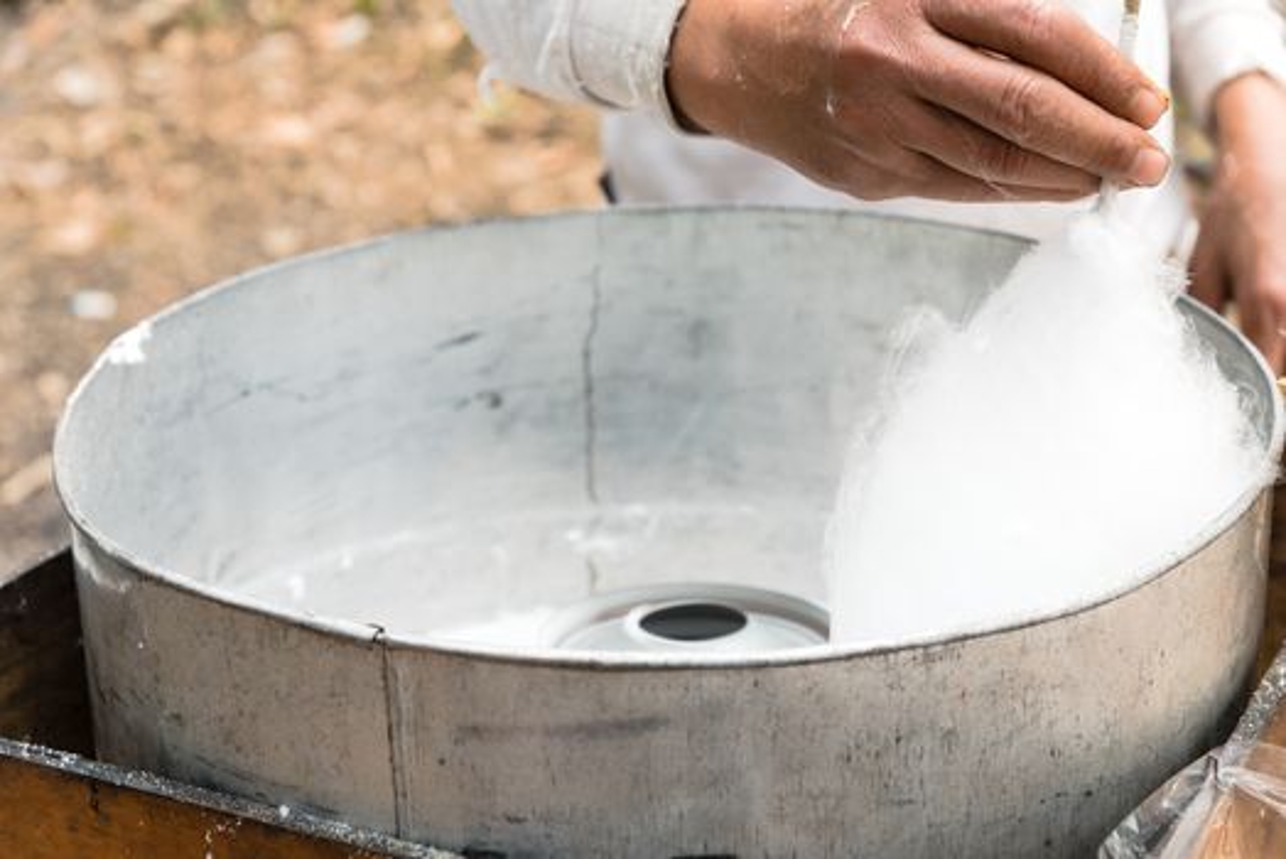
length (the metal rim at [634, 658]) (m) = 0.51
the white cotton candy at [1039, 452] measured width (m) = 0.22
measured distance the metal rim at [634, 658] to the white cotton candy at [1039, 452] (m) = 0.29
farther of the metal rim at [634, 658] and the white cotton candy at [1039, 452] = white cotton candy
